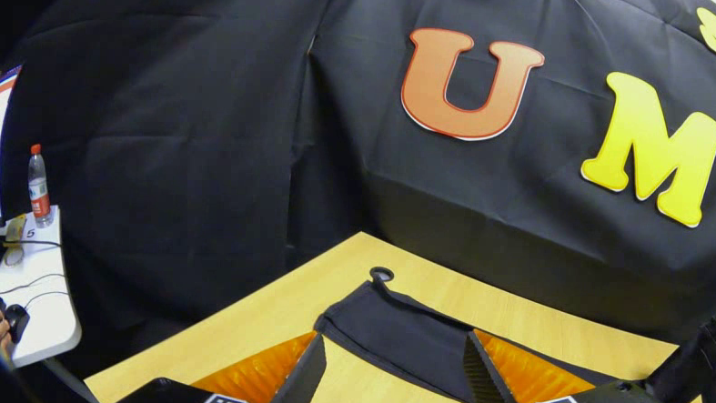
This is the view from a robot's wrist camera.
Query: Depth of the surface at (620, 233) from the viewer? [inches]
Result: Approximately 16.5 inches.
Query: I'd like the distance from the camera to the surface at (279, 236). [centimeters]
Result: Roughly 84.0 centimeters.
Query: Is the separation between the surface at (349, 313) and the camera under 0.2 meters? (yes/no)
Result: No
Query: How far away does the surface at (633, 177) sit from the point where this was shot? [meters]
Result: The depth is 0.388 meters.
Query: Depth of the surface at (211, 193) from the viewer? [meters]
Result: I'd say 0.672 meters.
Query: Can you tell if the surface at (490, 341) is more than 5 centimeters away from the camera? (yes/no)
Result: Yes
